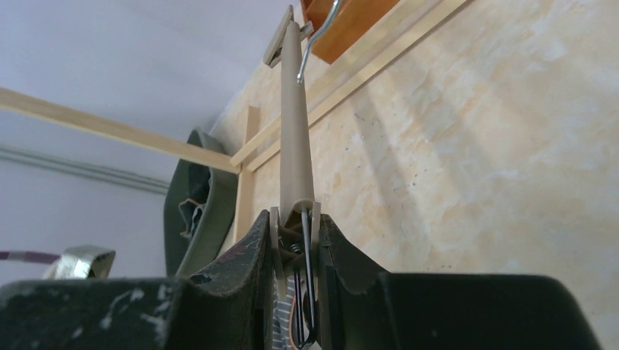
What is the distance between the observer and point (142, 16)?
0.606 m

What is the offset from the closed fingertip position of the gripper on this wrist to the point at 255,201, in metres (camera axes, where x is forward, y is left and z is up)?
(0.379, 0.086, -0.020)

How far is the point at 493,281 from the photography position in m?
0.034

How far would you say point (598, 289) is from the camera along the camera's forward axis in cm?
16.2

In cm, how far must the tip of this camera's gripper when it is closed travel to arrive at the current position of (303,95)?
8.0

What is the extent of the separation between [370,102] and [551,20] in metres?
0.171

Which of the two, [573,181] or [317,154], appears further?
[317,154]

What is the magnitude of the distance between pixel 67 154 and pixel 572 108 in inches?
42.67

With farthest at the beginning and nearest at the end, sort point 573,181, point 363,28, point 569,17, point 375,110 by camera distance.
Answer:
point 363,28
point 375,110
point 569,17
point 573,181

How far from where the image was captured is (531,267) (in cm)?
18.8

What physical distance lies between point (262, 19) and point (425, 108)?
0.474 m

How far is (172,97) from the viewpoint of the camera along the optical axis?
30.11 inches

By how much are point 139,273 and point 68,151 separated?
392mm

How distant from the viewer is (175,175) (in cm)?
82.7

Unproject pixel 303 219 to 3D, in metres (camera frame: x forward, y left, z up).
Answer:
(0.131, 0.003, -0.017)

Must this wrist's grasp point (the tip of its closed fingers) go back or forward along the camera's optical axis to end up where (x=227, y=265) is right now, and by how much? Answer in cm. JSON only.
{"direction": "back", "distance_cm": 6.4}

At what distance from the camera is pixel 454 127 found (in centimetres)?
25.7

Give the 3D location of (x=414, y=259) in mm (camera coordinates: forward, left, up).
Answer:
(256, -85, -67)

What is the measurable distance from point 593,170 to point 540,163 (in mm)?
27

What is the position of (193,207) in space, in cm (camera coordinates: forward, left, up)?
(66.4, 24.4, -6.4)

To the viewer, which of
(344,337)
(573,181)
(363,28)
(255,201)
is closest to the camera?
(344,337)

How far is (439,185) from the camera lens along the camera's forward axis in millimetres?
255

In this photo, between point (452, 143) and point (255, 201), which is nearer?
point (452, 143)

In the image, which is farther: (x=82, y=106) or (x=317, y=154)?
(x=82, y=106)

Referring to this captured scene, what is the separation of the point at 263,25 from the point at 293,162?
586 mm

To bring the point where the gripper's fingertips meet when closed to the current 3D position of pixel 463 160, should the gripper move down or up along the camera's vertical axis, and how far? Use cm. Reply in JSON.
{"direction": "up", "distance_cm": 3.4}

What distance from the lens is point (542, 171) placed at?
0.197 metres
